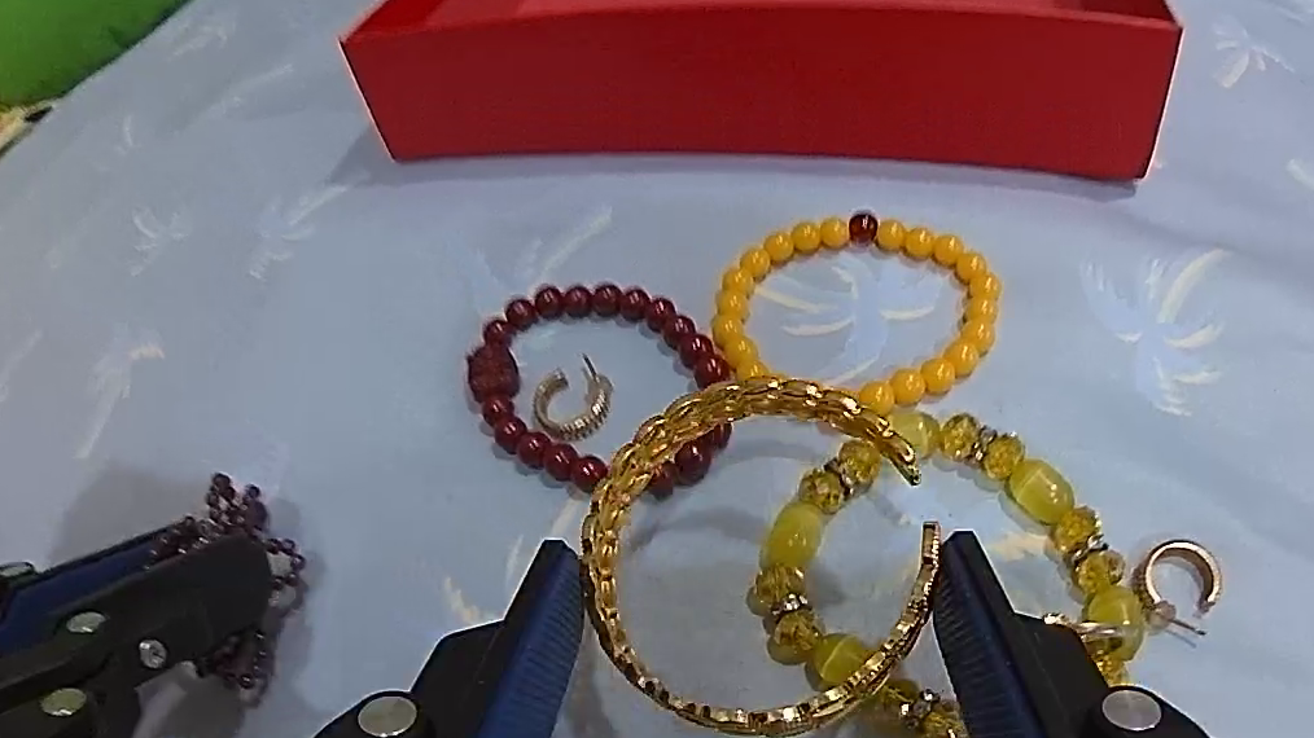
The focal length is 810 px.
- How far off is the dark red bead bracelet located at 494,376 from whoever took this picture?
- 181 mm
